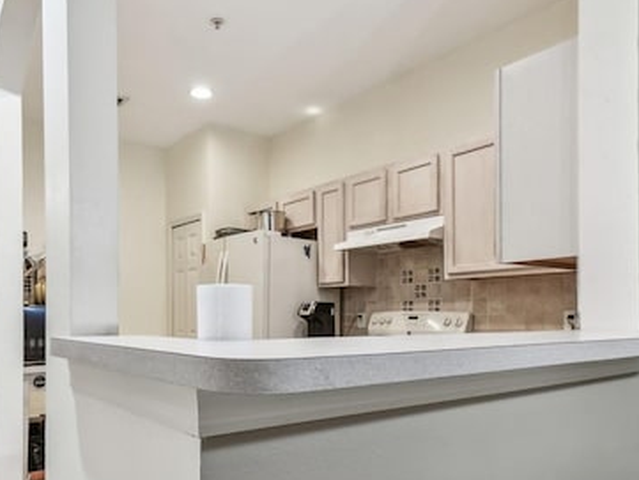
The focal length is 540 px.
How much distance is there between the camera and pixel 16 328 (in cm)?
214

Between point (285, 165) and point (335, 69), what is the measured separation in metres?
1.28

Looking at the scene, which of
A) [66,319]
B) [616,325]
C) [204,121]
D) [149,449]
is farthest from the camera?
[204,121]

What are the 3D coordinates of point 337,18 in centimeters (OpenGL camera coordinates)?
(8, 125, -321)

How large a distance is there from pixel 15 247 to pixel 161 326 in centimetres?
318

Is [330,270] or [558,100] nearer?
[558,100]

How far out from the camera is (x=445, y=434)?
1121mm

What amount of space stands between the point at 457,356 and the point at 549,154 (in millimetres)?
1421

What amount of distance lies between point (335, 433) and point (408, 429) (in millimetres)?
192

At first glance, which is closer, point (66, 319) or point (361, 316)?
point (66, 319)

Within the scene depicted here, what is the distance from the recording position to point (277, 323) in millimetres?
3934

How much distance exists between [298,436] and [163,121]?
166 inches

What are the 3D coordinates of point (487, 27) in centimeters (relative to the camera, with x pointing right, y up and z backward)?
(95, 122, -337)

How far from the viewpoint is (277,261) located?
3.95 m

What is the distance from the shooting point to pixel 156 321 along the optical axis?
5.14 m

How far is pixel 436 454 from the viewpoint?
110cm

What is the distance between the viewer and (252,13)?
3110 millimetres

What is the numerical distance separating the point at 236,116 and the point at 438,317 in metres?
2.38

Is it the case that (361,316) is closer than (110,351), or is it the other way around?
(110,351)

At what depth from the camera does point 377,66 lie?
381cm

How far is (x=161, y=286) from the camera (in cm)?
520

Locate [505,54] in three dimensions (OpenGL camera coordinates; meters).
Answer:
(1.05, 1.06, -3.35)

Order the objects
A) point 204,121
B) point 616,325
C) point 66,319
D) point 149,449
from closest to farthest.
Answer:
point 149,449 → point 66,319 → point 616,325 → point 204,121
